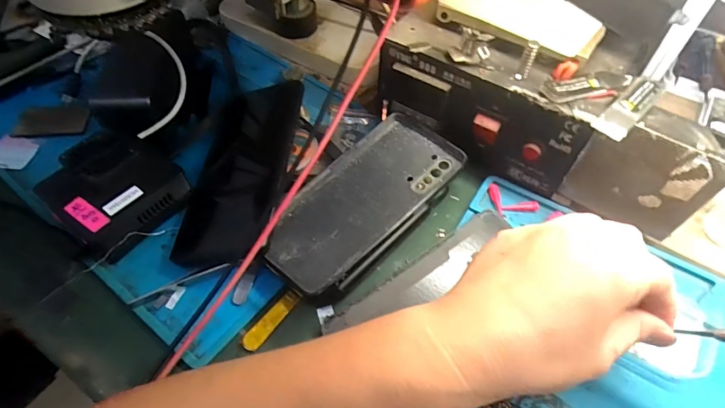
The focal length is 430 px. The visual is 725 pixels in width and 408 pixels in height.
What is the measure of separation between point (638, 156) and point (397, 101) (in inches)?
6.79

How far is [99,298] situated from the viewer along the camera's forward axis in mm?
275

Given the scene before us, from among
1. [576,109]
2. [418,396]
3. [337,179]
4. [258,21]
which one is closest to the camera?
[418,396]

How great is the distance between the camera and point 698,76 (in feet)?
1.327

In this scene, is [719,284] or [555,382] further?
[719,284]

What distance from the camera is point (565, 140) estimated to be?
287 mm

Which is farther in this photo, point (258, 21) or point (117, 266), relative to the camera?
point (258, 21)

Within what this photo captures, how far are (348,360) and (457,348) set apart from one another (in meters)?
0.049

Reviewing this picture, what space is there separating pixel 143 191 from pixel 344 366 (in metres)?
0.196

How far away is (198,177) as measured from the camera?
337 mm

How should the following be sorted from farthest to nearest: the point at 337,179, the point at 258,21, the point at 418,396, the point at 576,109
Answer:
1. the point at 258,21
2. the point at 337,179
3. the point at 576,109
4. the point at 418,396

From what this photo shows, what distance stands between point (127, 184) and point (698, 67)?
20.28 inches

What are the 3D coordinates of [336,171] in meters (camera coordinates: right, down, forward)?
(-0.020, -0.025, 0.325)

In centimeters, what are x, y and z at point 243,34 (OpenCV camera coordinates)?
(-12.5, -17.8, 44.8)

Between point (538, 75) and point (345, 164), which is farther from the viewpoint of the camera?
point (345, 164)

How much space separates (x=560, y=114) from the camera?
27.5cm

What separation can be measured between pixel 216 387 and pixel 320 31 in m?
0.350

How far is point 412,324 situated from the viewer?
0.200m

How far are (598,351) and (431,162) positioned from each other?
177 mm

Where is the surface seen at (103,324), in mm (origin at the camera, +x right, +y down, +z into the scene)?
(-165, 77, 271)

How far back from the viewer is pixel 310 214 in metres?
0.308

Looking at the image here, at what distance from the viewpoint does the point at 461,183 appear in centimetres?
34.5

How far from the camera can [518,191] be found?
333mm
